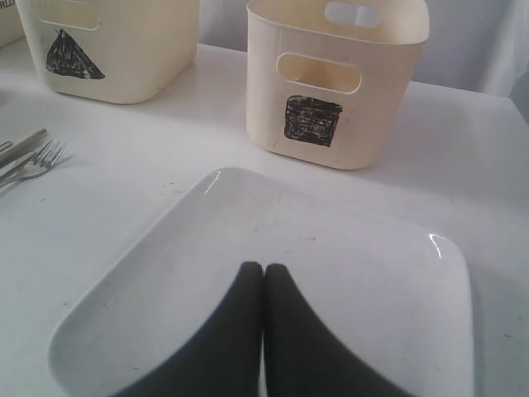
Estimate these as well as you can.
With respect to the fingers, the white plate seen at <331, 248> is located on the right.
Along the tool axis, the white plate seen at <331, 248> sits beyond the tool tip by 22 centimeters.
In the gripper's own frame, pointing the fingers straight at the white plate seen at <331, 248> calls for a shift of 6 centimeters right and 11 centimeters down.
